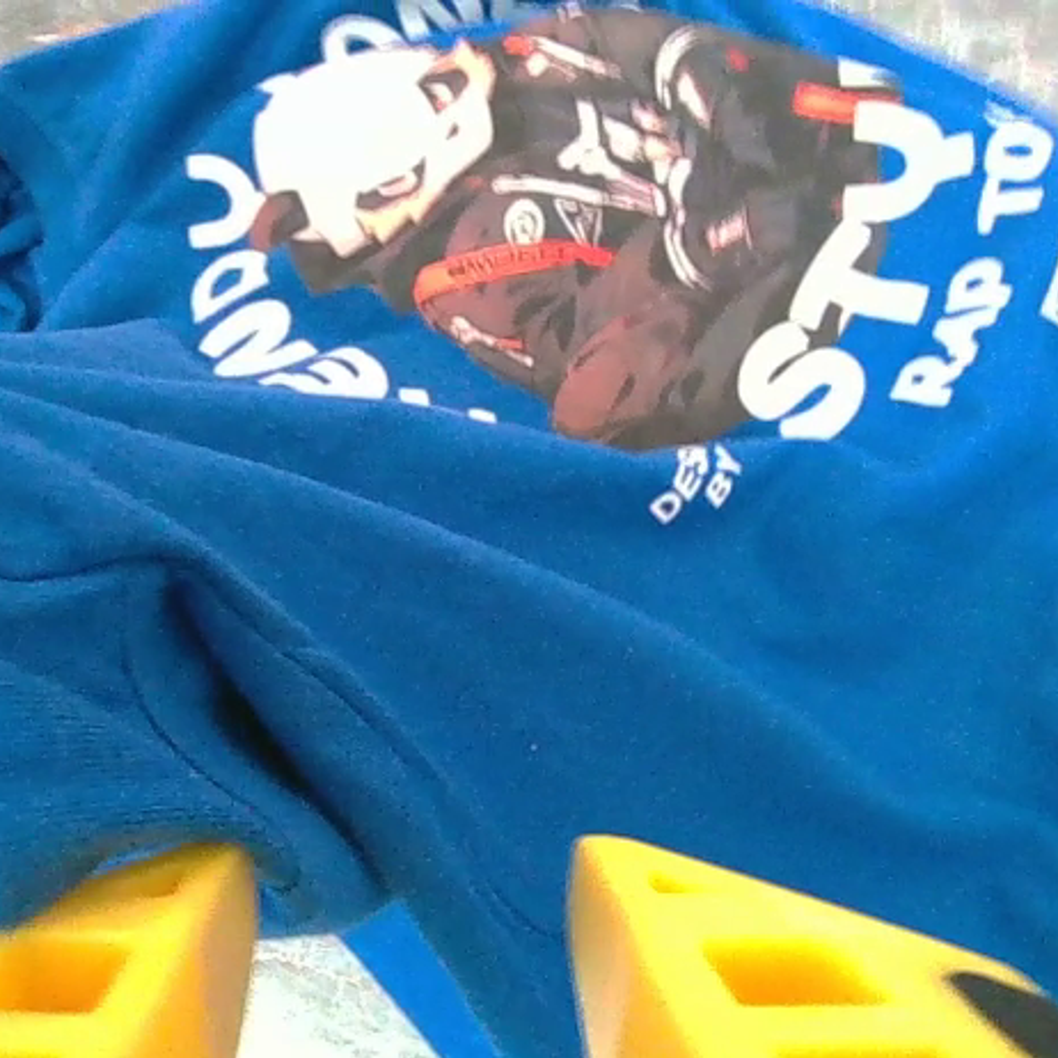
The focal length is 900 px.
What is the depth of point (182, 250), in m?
0.28
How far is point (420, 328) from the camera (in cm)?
24.7
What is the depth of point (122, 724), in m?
0.09
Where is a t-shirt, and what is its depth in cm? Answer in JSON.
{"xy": [454, 447], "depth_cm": 18.6}
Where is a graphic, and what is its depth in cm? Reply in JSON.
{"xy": [596, 195], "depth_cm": 23.8}
